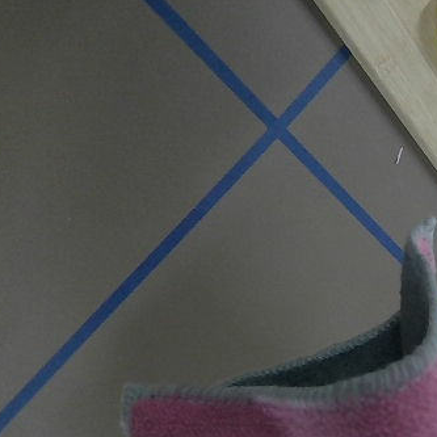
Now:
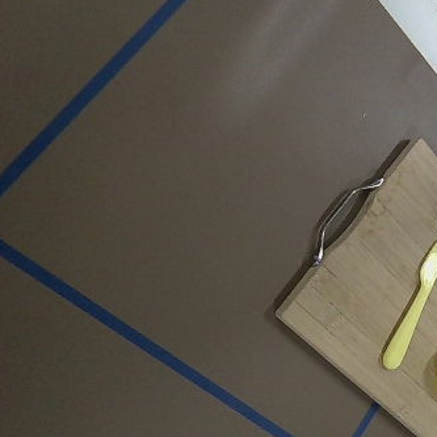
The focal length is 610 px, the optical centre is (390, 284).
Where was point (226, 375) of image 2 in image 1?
out of view
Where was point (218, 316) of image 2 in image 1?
out of view
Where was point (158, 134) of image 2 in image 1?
out of view
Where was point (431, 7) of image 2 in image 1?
out of view
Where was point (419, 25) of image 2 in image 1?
out of view
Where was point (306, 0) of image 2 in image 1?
out of view
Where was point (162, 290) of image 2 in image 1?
out of view
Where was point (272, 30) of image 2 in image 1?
out of view
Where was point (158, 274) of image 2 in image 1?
out of view
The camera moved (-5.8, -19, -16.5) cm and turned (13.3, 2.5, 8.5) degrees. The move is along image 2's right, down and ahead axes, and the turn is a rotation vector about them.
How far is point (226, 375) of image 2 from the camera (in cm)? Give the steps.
Same point in image 1: out of view, so can't triangulate
Estimated depth: about 56.6 cm
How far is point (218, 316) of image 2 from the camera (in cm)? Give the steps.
Same point in image 1: out of view, so can't triangulate
Estimated depth: about 55.6 cm
